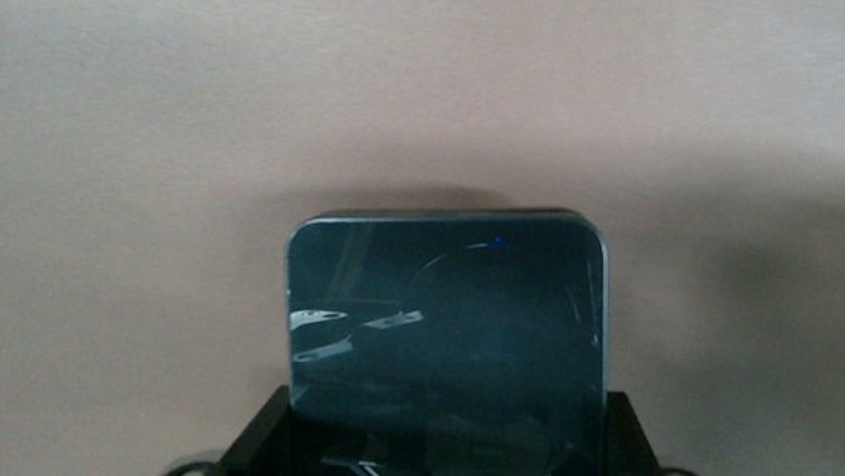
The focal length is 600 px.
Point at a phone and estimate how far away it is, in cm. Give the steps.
Location: (447, 328)
Endpoints: (292, 386), (606, 384)
Size in pixels = sqrt((606 - 292)**2 + (386 - 384)**2) = 314 px
Actual size ~ 7.3 cm
Distance = focal length * actual size / size in pixels = 600 * 7.3 / 314 = 13.9 cm
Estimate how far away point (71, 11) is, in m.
0.155
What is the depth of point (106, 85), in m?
0.159
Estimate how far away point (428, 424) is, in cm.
13.9
